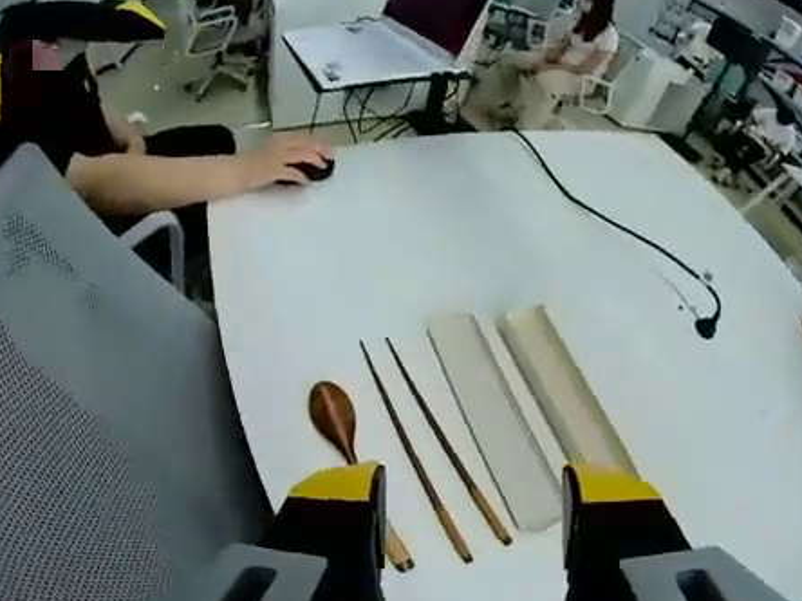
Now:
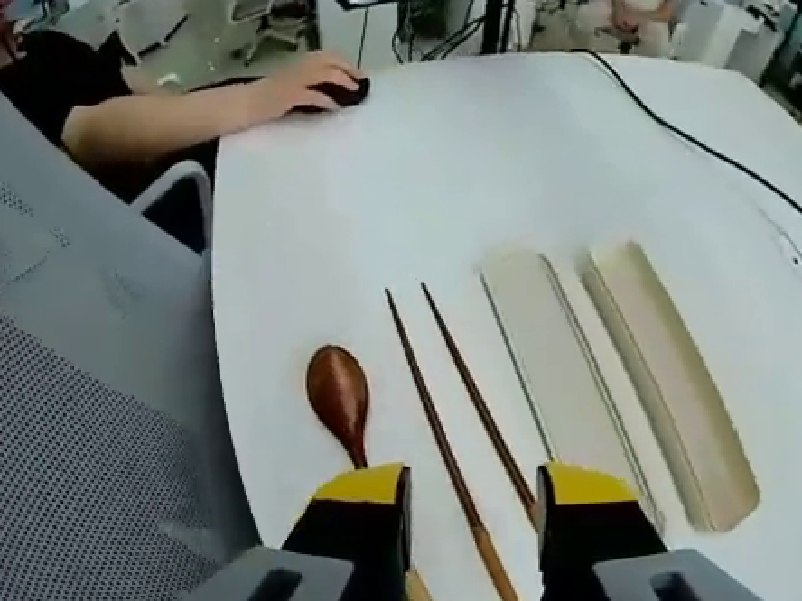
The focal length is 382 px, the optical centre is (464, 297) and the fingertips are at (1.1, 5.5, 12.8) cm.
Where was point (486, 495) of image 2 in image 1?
[443, 485]
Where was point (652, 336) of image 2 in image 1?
[554, 377]
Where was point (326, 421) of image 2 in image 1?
[326, 433]
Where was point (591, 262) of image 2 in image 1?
[506, 319]
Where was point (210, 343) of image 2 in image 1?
[224, 387]
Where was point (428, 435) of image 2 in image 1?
[399, 445]
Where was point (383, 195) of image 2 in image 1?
[351, 265]
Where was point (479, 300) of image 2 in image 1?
[427, 350]
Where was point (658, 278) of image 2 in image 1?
[556, 331]
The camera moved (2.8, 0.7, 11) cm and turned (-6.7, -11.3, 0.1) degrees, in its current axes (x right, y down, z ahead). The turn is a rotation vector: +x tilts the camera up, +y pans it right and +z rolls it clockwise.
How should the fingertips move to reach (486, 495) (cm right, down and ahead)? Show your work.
In image 1: (443, 485)
Lens distortion: large, but it has little effect on this depth
With the camera's turn undone = (443, 485) rotated by (6.7, 11.3, -0.1) degrees = (518, 433)
Parallax in y = 433 - 495 = -62 px
Pixels from centre = 433 - 297 = 136 px
Depth = (focal length * move down - pixels from centre * move ahead) / parallax = (382 * 0.7 - 136 * 11) / (-62) = (267.4 - 1496) / (-62) = -1228.6 / (-62) = 19.8 cm
Right of the camera ~ 1.3 cm
Down from the camera ~ 11.4 cm
From the fingertips = (right, down, depth) - fingertips = (1.3, 11.4, 19.8) - (1.1, 5.5, 12.8) = (0.2, 5.9, 7.0) cm
If I closed now, would that point be between the fingertips? no
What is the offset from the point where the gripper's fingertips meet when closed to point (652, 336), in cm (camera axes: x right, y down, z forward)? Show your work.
In image 1: (554, 377)
Lens distortion: too large to triangulate
Estimated depth ~ 25.7 cm
Right of the camera ~ 13.9 cm
Down from the camera ~ 2.9 cm
From the fingertips = (right, down, depth) - fingertips = (13.9, 2.9, 25.7) - (1.1, 5.5, 12.8) = (12.8, -2.6, 12.9) cm
If I closed now, would that point be between the fingertips? no
